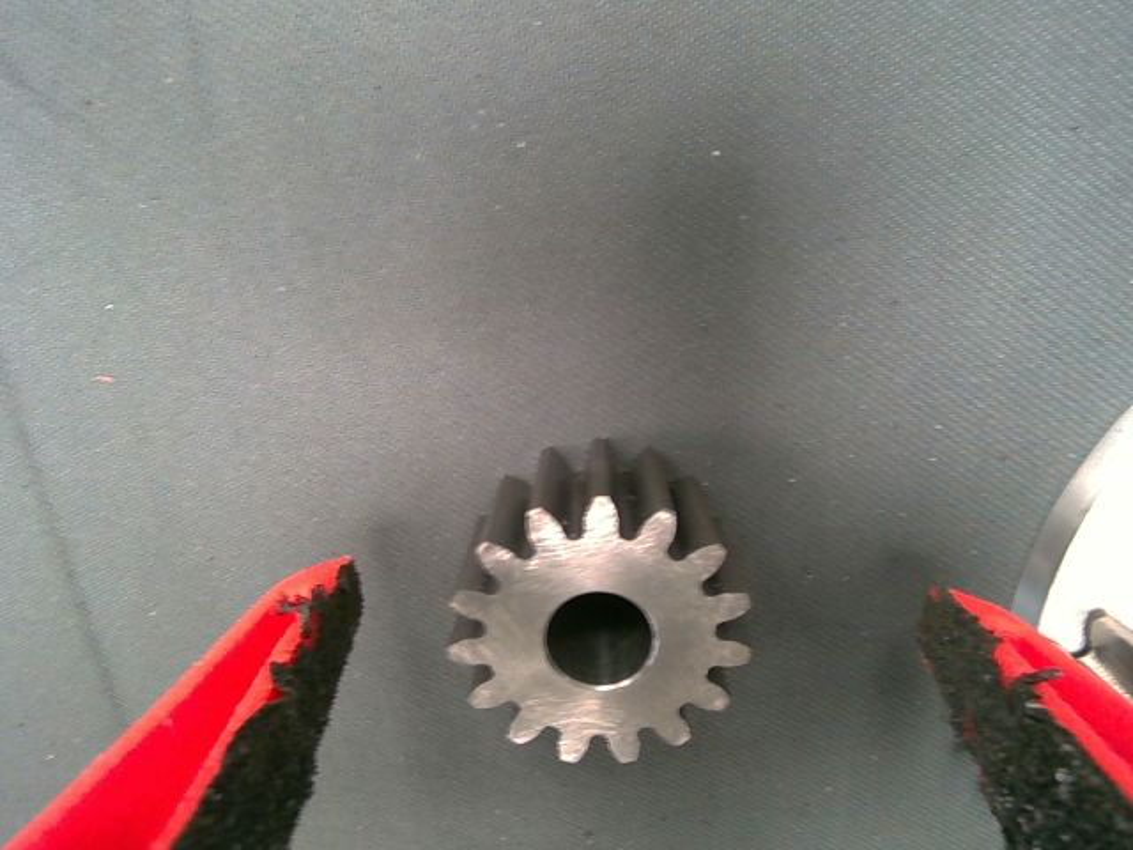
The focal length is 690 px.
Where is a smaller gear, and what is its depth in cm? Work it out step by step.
Pixel: (599, 618)
Edges: (475, 550), (744, 663)
Apparent size = sqrt((744 - 475)^2 + (663 - 550)^2) = 292 px
Actual size: about 4.1 cm
Distance from the camera = focal length * actual size / apparent size = 690 * 4.1 / 292 = 9.7 cm
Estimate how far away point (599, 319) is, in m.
0.11
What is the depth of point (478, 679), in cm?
10.0
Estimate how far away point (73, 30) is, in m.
0.10
